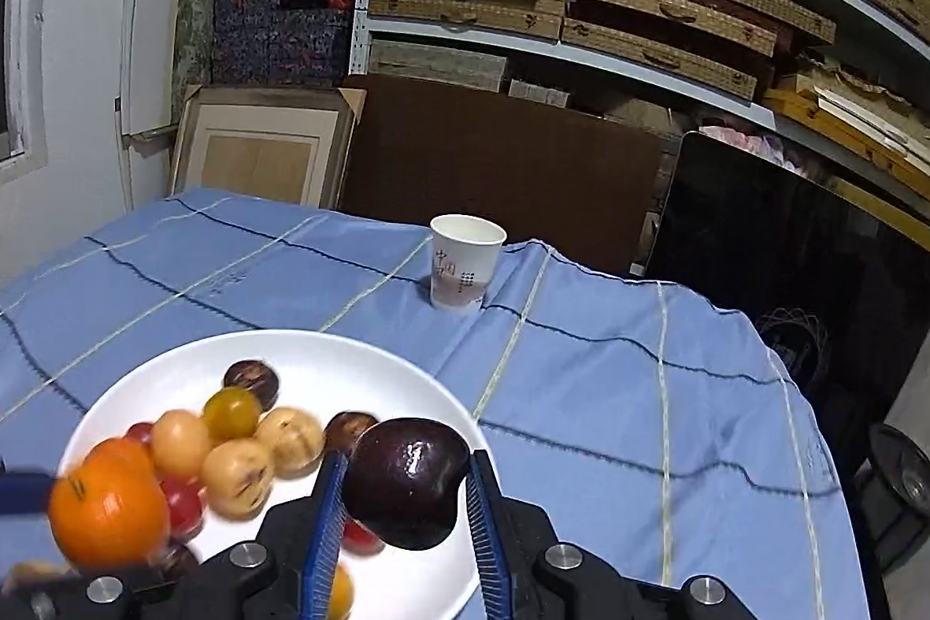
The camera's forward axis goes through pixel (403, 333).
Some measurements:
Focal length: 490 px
Operator: xyz of the paper cup relative to the camera, in centimeters, axes x right, y down, z forward.
Robot: (5.0, -8.9, 43.0)
